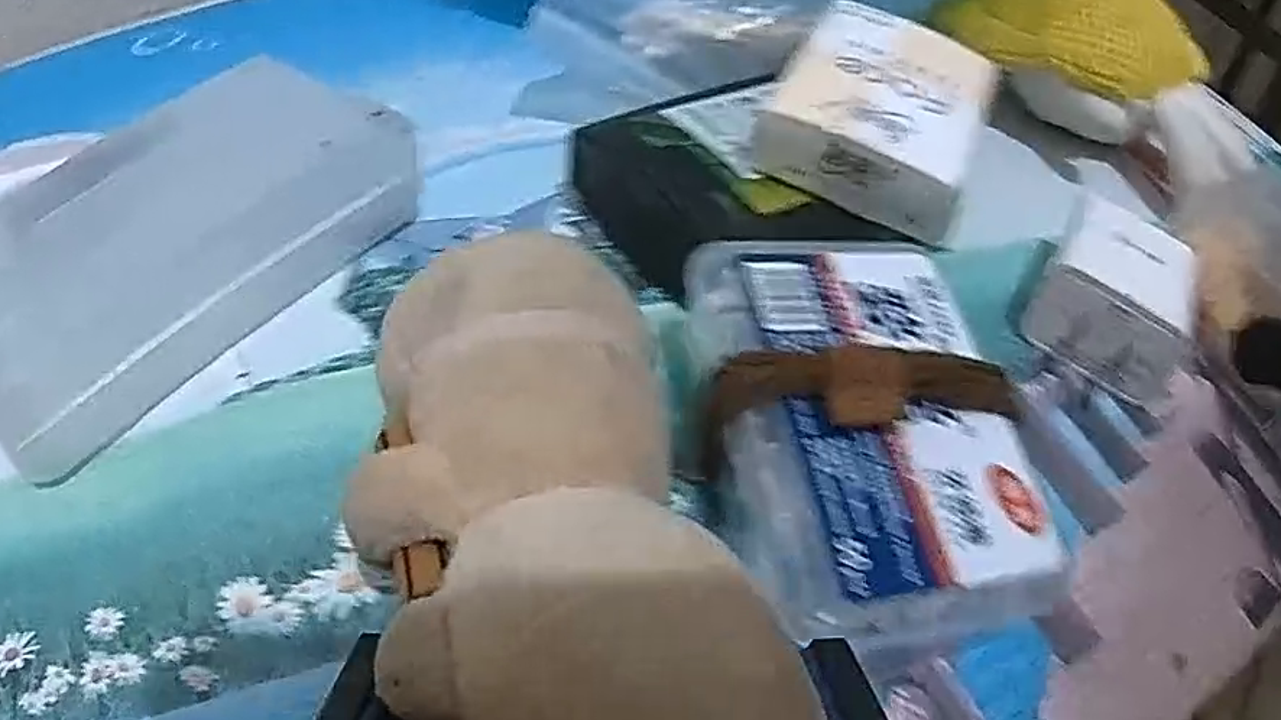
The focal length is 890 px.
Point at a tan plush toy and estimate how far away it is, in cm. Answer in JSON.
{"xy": [618, 709], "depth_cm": 8.2}
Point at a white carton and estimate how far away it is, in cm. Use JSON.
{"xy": [875, 122], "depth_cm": 17.9}
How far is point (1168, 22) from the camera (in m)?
0.24
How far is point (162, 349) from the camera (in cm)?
16.2
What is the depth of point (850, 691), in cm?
9.6
